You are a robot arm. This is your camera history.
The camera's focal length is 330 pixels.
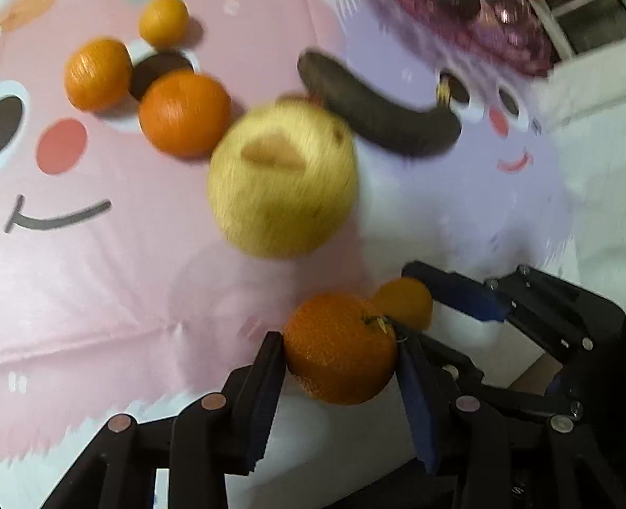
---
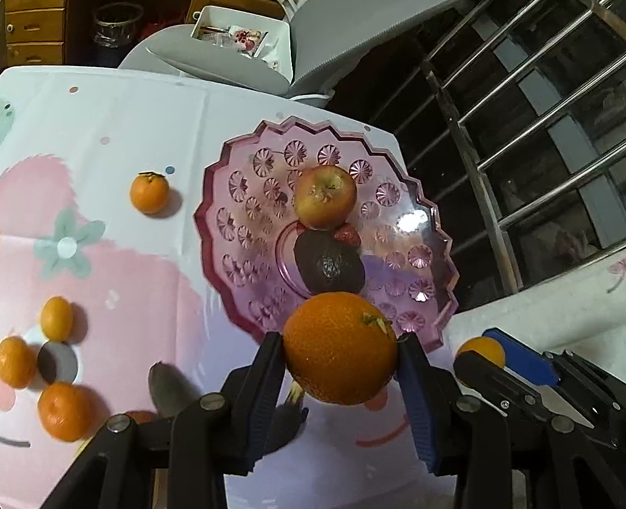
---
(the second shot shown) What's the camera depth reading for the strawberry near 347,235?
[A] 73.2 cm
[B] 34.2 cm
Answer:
B
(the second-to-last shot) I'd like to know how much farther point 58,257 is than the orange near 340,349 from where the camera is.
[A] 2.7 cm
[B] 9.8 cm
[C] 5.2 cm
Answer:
A
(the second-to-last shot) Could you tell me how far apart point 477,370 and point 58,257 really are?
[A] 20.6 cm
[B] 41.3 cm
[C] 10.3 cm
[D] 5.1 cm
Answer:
A
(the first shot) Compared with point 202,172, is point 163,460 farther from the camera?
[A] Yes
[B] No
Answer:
B
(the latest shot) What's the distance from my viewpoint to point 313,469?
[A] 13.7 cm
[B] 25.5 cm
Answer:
B
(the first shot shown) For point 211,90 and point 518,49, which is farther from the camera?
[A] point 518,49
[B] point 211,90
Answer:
A
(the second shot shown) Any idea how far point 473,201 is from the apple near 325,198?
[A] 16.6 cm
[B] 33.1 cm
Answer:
B
